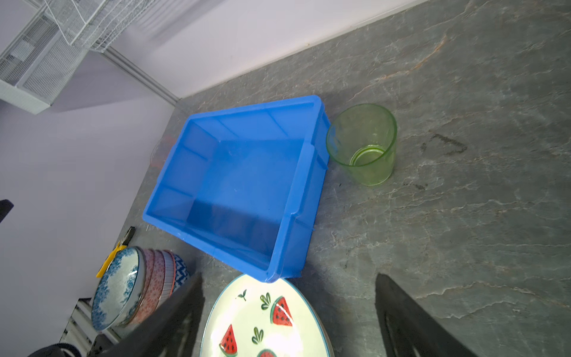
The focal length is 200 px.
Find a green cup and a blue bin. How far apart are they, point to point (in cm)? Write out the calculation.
Green cup: at (371, 149), depth ≈ 31.9 cm
Blue bin: at (235, 198), depth ≈ 43.0 cm
Gap in the image plane ≈ 26.2 cm
Depth gap = 43.0 − 31.9 = 11.1 cm
Straight-line distance = √(gap in the image plane² + depth gap²) = √(26.2² + 11.1²) = 28.5 cm
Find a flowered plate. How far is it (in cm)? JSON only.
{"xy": [262, 320], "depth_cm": 27.6}
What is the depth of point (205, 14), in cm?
53.5
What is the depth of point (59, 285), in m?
0.592
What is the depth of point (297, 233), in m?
0.271
